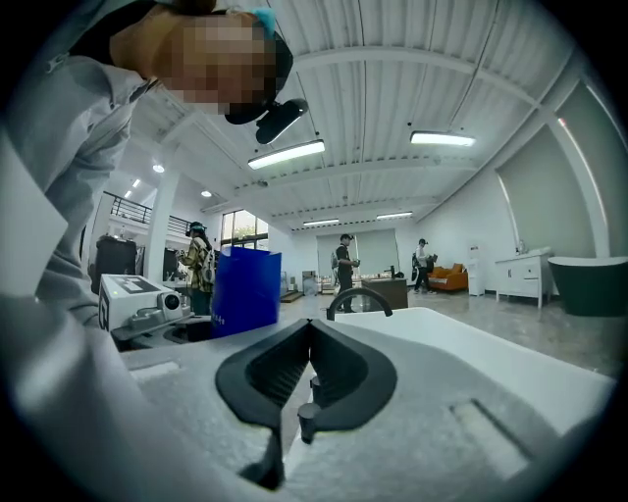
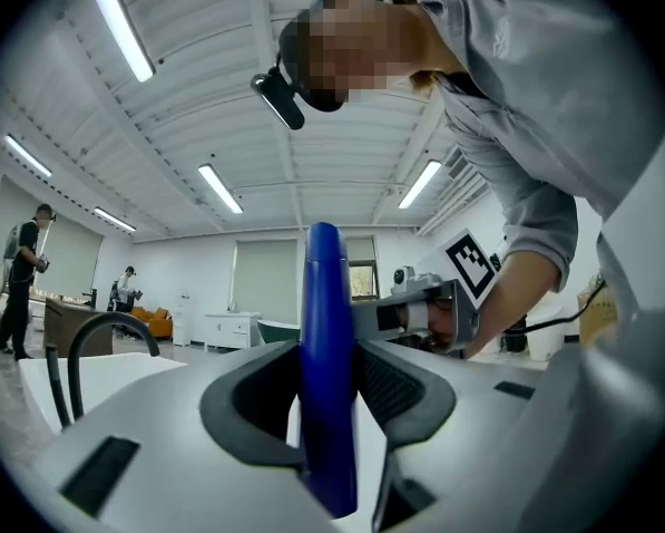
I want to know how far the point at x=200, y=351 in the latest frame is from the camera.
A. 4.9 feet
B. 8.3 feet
B. 8.3 feet
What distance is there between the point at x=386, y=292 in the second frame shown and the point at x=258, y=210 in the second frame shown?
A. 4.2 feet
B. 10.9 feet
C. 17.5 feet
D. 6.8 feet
B. 10.9 feet
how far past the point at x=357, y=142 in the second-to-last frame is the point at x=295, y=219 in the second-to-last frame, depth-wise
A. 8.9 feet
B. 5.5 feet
A. 8.9 feet
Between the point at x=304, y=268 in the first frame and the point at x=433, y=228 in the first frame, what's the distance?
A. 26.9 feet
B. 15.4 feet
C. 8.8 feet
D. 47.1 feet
B. 15.4 feet
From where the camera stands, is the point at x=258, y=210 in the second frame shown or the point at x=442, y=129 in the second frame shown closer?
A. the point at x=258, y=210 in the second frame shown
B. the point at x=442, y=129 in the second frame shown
B. the point at x=442, y=129 in the second frame shown
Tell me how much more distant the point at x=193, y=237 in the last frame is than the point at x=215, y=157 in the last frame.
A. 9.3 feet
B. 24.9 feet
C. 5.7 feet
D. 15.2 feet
C. 5.7 feet
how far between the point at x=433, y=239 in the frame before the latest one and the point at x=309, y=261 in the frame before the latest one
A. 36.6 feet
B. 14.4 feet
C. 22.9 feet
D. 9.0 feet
B. 14.4 feet
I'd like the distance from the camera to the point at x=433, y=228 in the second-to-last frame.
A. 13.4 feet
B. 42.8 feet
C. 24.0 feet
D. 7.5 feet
A. 13.4 feet
